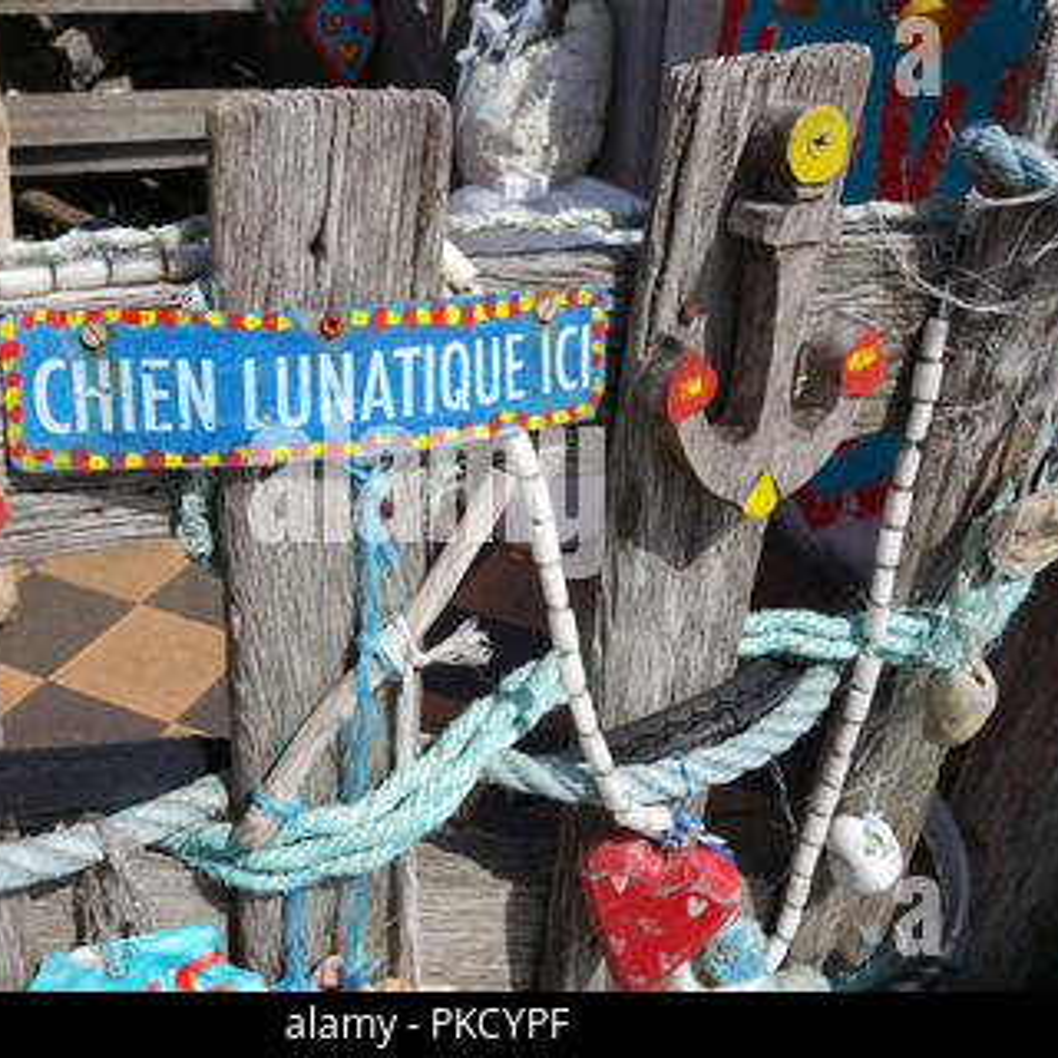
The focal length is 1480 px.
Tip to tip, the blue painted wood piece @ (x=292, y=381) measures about 23 cm.
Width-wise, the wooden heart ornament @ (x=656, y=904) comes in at 8 cm.
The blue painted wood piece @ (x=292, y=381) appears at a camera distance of 58 cm.
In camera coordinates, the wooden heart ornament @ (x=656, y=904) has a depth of 73 cm.
